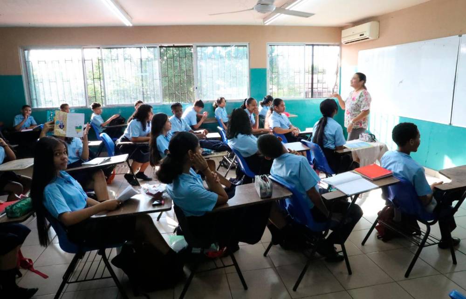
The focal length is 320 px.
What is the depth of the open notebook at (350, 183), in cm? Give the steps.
Endpoints: (322, 180), (378, 187)
Actual span ≈ 39.9 cm
Span in the image = √((378 − 322)² + (187 − 180)²) = 56 px
Depth = focal length × actual span / span in the image = 320 × 39.9 / 56 = 228.0 cm
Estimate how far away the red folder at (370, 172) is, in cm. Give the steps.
Endpoints: (354, 169), (392, 174)
Actual span ≈ 28.8 cm
Span in the image = √((392 − 354)² + (174 − 169)²) = 38 px
Depth = focal length × actual span / span in the image = 320 × 28.8 / 38 = 242.5 cm
